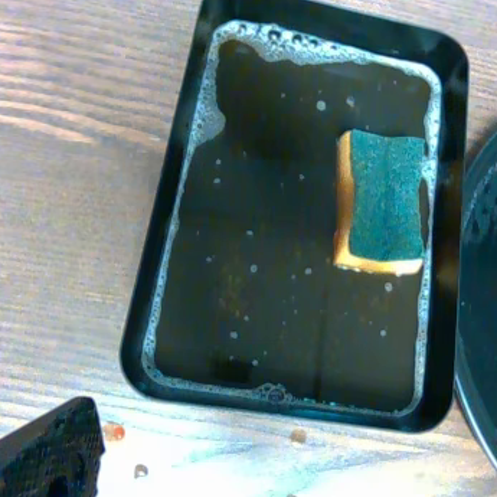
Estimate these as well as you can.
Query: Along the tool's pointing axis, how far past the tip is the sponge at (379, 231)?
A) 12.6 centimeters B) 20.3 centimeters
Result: B)
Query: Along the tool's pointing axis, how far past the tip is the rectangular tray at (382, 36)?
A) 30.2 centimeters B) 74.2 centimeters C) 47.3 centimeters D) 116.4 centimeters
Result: A)
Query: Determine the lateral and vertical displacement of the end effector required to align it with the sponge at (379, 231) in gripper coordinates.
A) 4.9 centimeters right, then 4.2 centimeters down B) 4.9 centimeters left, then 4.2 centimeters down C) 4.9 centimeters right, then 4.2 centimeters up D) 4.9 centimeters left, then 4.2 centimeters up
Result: A)
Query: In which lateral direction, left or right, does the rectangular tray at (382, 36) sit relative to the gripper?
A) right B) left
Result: A)
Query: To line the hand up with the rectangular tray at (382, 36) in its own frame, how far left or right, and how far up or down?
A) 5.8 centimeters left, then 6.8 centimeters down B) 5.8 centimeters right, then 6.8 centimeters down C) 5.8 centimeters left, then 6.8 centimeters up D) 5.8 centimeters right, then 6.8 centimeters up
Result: D)
